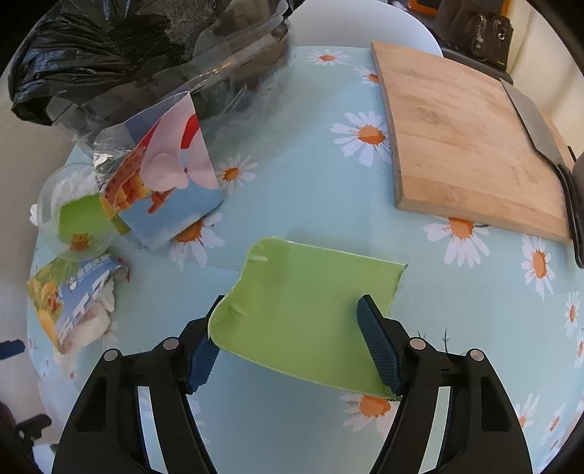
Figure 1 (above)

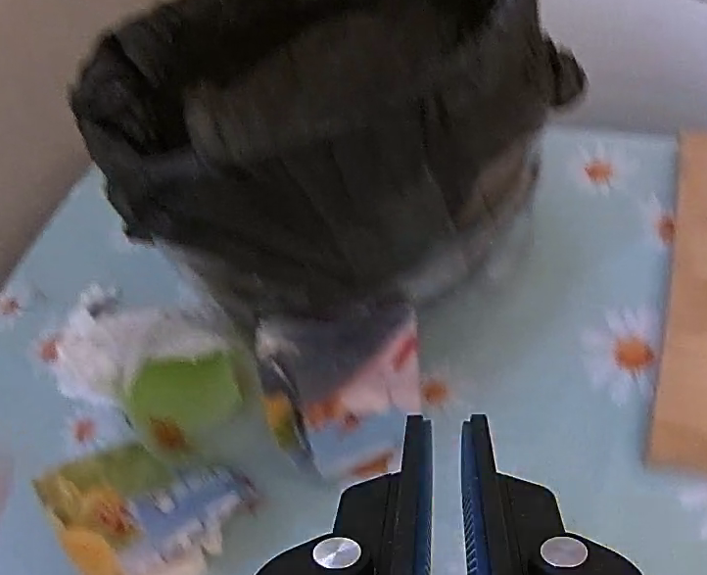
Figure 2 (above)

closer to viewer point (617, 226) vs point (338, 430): Point (338, 430).
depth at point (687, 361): 28.5 centimeters.
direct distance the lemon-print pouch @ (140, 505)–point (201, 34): 29.5 centimeters.
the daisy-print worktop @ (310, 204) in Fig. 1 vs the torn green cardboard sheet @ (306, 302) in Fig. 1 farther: The daisy-print worktop.
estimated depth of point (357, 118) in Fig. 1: 16.8 centimeters.
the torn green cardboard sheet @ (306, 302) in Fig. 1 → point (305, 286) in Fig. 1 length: 0.8 centimeters.
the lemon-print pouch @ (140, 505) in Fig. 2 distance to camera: 29.7 centimeters.
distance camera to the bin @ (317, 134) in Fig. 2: 21.4 centimeters.
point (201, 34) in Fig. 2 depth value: 37.4 centimeters.
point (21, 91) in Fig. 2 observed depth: 57.1 centimeters.
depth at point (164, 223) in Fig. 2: 24.5 centimeters.
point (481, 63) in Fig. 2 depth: 21.9 centimeters.
